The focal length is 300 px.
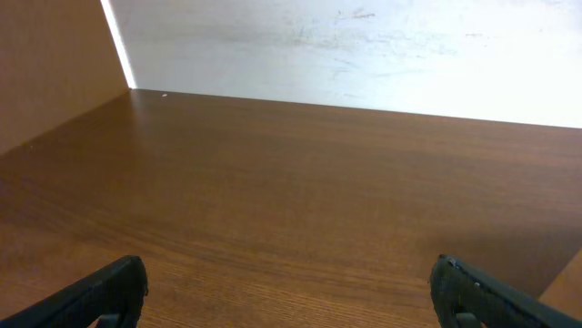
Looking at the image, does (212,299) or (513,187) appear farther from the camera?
(513,187)

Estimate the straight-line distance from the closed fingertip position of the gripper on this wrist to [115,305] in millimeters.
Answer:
50

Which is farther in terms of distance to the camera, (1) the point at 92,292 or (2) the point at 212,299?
(2) the point at 212,299

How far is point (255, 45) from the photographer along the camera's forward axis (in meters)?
0.590

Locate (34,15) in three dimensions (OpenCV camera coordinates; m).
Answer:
(-0.435, -0.253, 0.495)

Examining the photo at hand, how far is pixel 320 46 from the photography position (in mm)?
560

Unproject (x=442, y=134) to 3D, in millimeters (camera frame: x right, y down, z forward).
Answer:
(258, -52, 502)

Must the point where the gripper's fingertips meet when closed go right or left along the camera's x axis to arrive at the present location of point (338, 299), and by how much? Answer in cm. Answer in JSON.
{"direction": "right", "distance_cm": 4.1}

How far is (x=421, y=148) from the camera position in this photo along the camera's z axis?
462 mm

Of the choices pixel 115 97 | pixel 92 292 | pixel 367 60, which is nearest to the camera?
pixel 92 292

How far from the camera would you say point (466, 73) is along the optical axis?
0.517 metres

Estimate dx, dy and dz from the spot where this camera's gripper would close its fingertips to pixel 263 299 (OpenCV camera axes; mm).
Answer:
(-23, 81, 156)

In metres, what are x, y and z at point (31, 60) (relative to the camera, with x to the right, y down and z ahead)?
(-0.442, -0.177, 0.496)

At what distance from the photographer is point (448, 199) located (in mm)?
358

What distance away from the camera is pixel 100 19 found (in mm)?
615

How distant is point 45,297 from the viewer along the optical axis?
0.835 ft

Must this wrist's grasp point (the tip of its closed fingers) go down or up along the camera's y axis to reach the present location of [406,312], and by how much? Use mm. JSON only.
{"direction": "down", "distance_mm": 87}

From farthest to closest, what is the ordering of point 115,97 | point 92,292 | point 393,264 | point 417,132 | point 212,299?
point 115,97 → point 417,132 → point 393,264 → point 212,299 → point 92,292

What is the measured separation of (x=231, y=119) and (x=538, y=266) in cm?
48.2

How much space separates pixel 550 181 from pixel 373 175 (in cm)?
23.2

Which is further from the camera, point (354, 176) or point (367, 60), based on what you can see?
point (367, 60)

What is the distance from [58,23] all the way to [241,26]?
1.084 feet

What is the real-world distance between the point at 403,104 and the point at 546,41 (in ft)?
0.758

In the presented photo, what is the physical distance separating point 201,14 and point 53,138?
1.161ft

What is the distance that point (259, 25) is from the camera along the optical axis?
0.568 metres

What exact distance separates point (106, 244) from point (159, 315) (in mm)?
113

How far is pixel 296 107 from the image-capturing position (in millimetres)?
601
